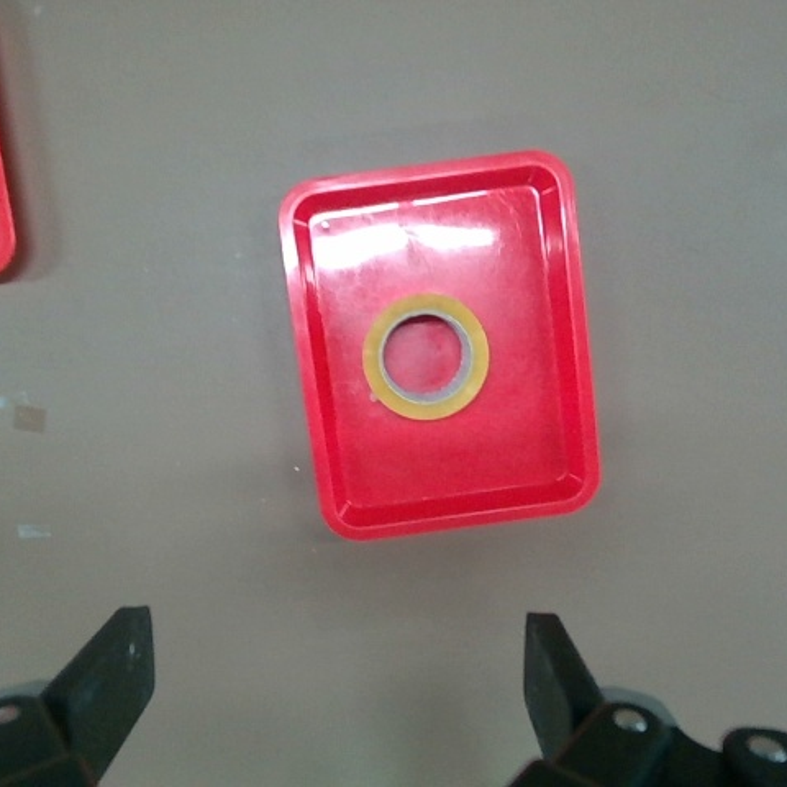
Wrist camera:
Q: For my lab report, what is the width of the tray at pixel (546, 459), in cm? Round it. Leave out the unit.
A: 27
